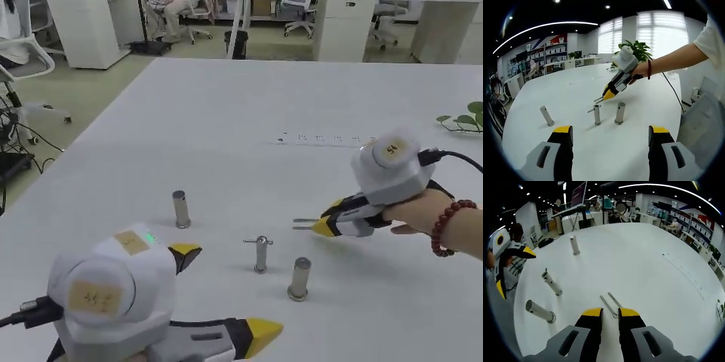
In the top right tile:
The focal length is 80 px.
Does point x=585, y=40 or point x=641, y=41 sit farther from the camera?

Point x=585, y=40 is the farther one.

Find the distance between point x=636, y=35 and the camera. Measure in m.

About 2.08 meters.

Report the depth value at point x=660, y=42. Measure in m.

About 1.62 meters.

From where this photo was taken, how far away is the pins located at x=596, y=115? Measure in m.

It's 0.19 meters away.

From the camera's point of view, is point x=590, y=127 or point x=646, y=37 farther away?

Probably point x=646, y=37.

